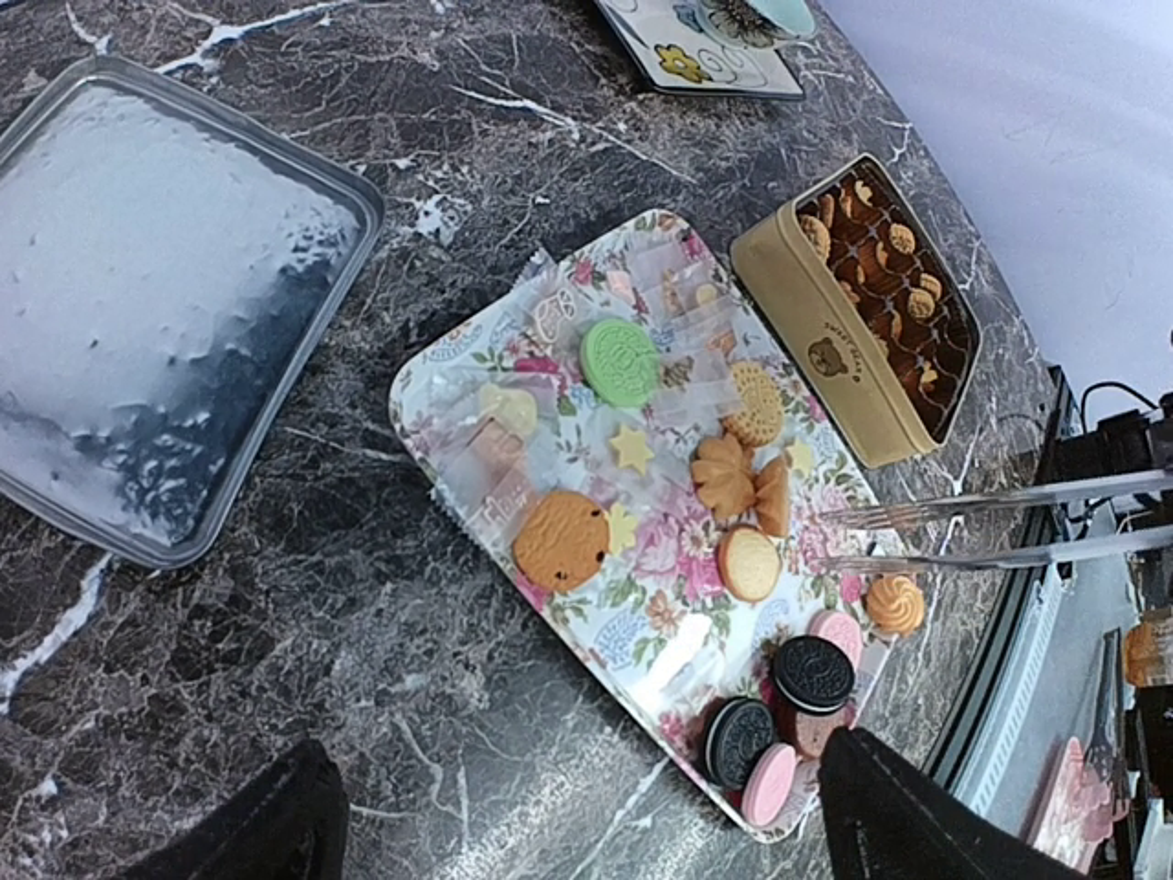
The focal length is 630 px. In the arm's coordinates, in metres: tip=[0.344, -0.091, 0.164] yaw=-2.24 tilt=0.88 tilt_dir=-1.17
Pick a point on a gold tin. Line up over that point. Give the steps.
Gold tin: pixel (886, 352)
Where the gripper would land: (386, 700)
Offset right in the image ≈ 0.291 m
Offset up in the image ≈ 0.193 m
Image right, in the arm's axes = (cos(yaw), sin(yaw)) = (cos(-2.24), sin(-2.24)) = (-0.620, -0.784)
Image up, in the arm's axes = (-sin(yaw), cos(yaw)) = (0.784, -0.620)
Move = offset right · image right + offset up · image up = 0.291 · (-0.620, -0.784) + 0.193 · (0.784, -0.620) = (-0.029, -0.348) m
New position = tip + move = (0.344, -0.091) + (-0.029, -0.348) = (0.315, -0.439) m
Distance to move = √((-0.029)² + (-0.348)²) = 0.349 m
Already lined up (within 0.02 m)? 0.349 ≥ 0.02, so no
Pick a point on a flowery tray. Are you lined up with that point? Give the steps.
Flowery tray: pixel (653, 615)
Where the gripper would land: (386, 700)
Offset right in the image ≈ 0.120 m
Offset up in the image ≈ 0.036 m
Image right, in the arm's axes = (cos(yaw), sin(yaw)) = (cos(-2.24), sin(-2.24)) = (-0.620, -0.784)
Image up, in the arm's axes = (-sin(yaw), cos(yaw)) = (0.784, -0.620)
Move = offset right · image right + offset up · image up = 0.120 · (-0.620, -0.784) + 0.036 · (0.784, -0.620) = (-0.046, -0.116) m
New position = tip + move = (0.344, -0.091) + (-0.046, -0.116) = (0.298, -0.207) m
Distance to move = √((-0.046)² + (-0.116)²) = 0.125 m
Lined up (within 0.02 m)? 0.125 ≥ 0.02, so no
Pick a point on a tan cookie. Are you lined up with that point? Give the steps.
Tan cookie: pixel (559, 549)
Where the gripper would land: (386, 700)
Offset right in the image ≈ 0.067 m
Offset up in the image ≈ 0.062 m
Image right, in the arm's axes = (cos(yaw), sin(yaw)) = (cos(-2.24), sin(-2.24)) = (-0.620, -0.784)
Image up, in the arm's axes = (-sin(yaw), cos(yaw)) = (0.784, -0.620)
Move = offset right · image right + offset up · image up = 0.067 · (-0.620, -0.784) + 0.062 · (0.784, -0.620) = (0.007, -0.091) m
New position = tip + move = (0.344, -0.091) + (0.007, -0.091) = (0.351, -0.182) m
Distance to move = √(0.007² + (-0.091)²) = 0.091 m
Lined up (within 0.02 m)? 0.091 ≥ 0.02, so no
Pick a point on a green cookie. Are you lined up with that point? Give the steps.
Green cookie: pixel (620, 358)
Where the gripper would land: (386, 700)
Offset right in the image ≈ 0.099 m
Offset up in the image ≈ 0.154 m
Image right, in the arm's axes = (cos(yaw), sin(yaw)) = (cos(-2.24), sin(-2.24)) = (-0.620, -0.784)
Image up, in the arm's axes = (-sin(yaw), cos(yaw)) = (0.784, -0.620)
Move = offset right · image right + offset up · image up = 0.099 · (-0.620, -0.784) + 0.154 · (0.784, -0.620) = (0.059, -0.173) m
New position = tip + move = (0.344, -0.091) + (0.059, -0.173) = (0.403, -0.264) m
Distance to move = √(0.059² + (-0.173)²) = 0.183 m
Lined up (within 0.02 m)? 0.183 ≥ 0.02, so no
